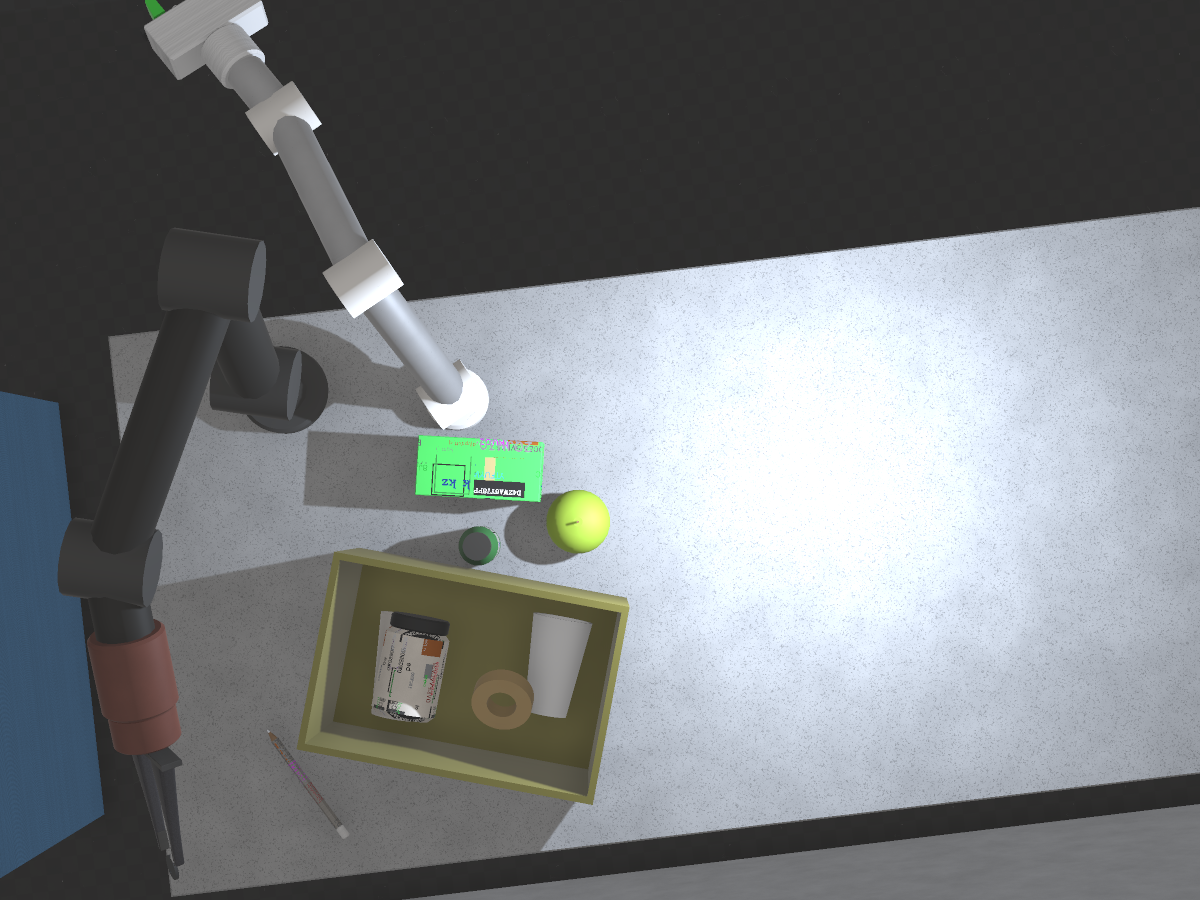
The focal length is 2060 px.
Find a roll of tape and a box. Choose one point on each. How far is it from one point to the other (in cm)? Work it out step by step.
Roll of tape: at (502, 713), depth ~ 221.2 cm
Box: at (479, 468), depth ~ 220.2 cm
Offset across the image ~ 26.4 cm
Depth offset = 221.2 - 220.2 = 1.0 cm
Straight-line distance = sqrt(offset across the image**2 + depth offset**2) = sqrt(26.4**2 + 1.0**2) = 26.4 cm
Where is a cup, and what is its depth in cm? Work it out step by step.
Pixel: (555, 661)
Edge pixels: (543, 715), (563, 617)
Size in the image = sqrt((563 - 543)**2 + (715 - 617)**2) = 100 px
Real size ~ 10.8 cm
Distance from the camera = focal length * real size / size in the image = 2060 * 10.8 / 100 = 222.5 cm
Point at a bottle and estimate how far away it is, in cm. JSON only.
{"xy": [479, 545], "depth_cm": 218.9}
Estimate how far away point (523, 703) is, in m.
2.195
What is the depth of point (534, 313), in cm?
228.5
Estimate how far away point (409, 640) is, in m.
2.139
